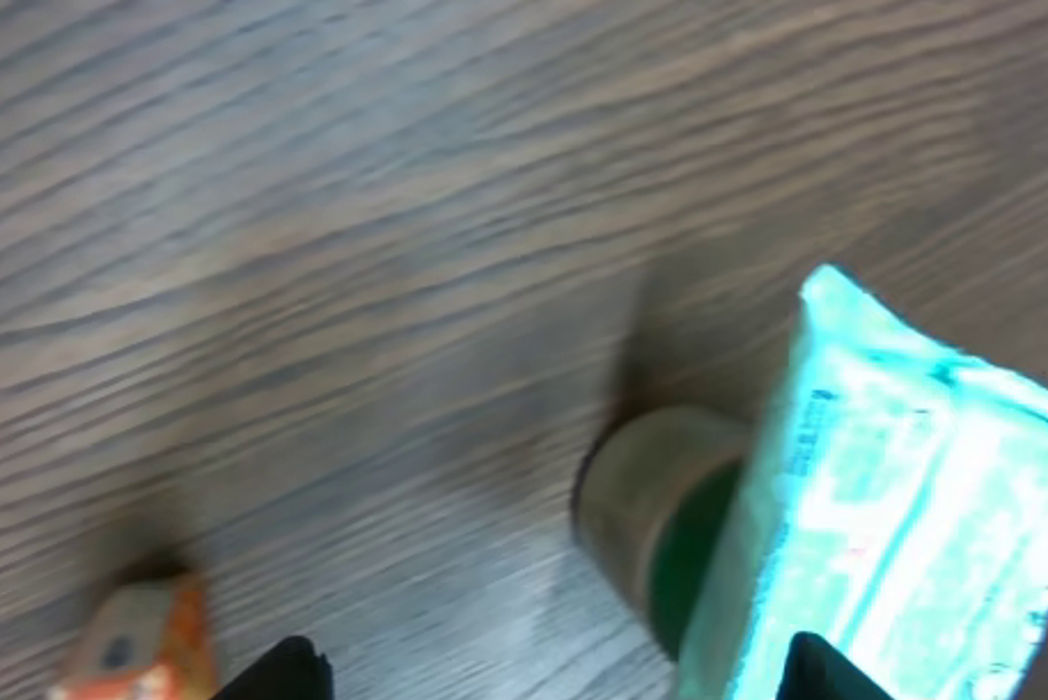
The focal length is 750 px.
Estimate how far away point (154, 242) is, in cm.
19.8
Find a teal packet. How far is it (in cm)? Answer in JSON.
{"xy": [902, 535], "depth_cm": 14.6}
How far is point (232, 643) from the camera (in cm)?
22.7
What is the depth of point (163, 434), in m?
0.208
